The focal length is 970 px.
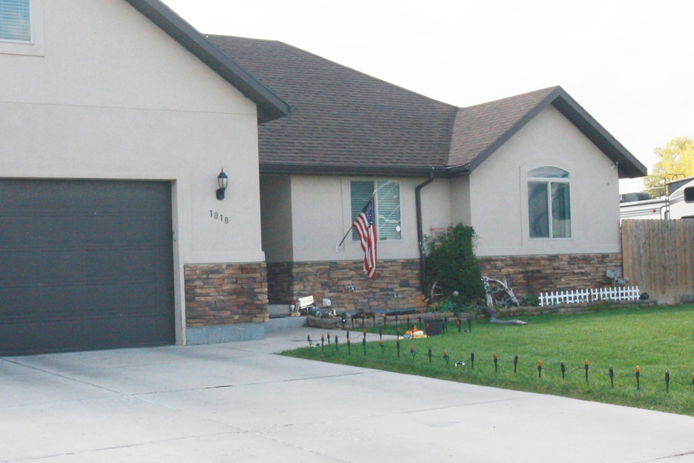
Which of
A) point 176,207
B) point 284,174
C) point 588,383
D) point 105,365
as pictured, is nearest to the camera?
point 588,383

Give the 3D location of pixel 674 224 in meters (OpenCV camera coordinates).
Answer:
(7.57, -0.13, 23.55)

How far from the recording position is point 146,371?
11.7 metres

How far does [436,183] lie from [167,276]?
8.13 metres

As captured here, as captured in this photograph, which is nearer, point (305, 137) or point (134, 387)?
point (134, 387)

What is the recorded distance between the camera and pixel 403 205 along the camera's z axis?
67.4 feet

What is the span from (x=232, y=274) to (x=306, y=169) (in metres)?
4.11

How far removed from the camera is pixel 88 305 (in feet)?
45.4

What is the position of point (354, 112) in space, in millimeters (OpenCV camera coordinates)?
(139, -2633, 21685)

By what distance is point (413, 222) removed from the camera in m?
20.6

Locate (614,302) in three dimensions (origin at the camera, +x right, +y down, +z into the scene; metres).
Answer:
(5.88, 1.60, 22.16)

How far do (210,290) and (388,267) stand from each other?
5.99 meters

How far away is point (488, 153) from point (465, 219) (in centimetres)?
147

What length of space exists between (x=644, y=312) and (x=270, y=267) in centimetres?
787

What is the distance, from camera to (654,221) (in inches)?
924

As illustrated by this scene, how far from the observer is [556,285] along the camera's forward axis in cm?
2210

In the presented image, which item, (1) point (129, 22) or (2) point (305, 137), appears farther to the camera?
(2) point (305, 137)

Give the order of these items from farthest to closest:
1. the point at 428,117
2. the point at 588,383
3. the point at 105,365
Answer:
the point at 428,117 > the point at 105,365 > the point at 588,383

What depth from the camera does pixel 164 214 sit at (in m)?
14.6

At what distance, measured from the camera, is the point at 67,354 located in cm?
1341

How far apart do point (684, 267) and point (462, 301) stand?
6528 mm

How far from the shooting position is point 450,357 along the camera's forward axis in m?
12.7
